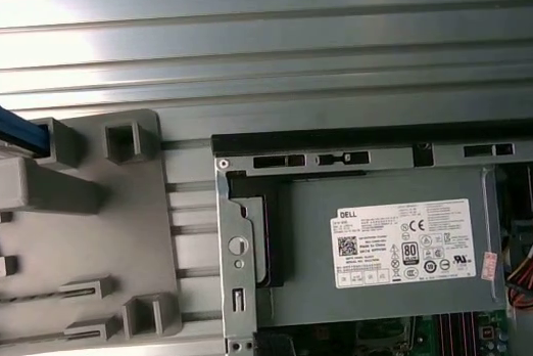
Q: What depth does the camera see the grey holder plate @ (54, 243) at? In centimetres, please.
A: 36.1 cm
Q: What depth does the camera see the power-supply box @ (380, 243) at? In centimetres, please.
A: 21.8 cm
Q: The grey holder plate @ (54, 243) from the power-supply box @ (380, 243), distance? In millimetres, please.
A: 285 mm
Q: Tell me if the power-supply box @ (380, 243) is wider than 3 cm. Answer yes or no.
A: yes
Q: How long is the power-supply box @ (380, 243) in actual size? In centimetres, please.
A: 12.0 cm
